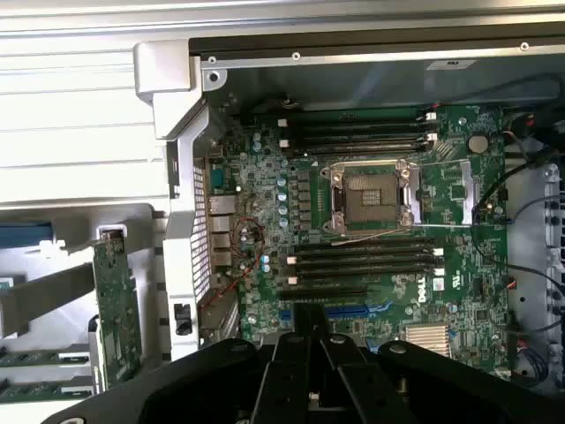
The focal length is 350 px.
Checking: how far is the CPU socket at (x=371, y=194) from my camera right now? Measure in inches. 14.1 inches
In this picture, how far from the camera is the green motherboard at (x=266, y=221)? Measure in inches. 14.2 inches
Guess how far point (x=159, y=239) is from the lens. Measure in inches. 15.0 inches
how far away is point (x=529, y=296) from the camera in this shot
Measure in inches. 14.3 inches
Measure the CPU socket at (x=371, y=194) to the green motherboard at (x=266, y=221), straight line. Measure in inches. 4.4 inches
How far does point (x=323, y=336) lie from the point of view of this shot? Measure in inches. 4.7 inches
Now find how far point (x=83, y=215) is from point (x=350, y=120). Measure in inches. 11.9 inches
Camera distance of point (x=83, y=215)? Measure in inches. 14.7 inches
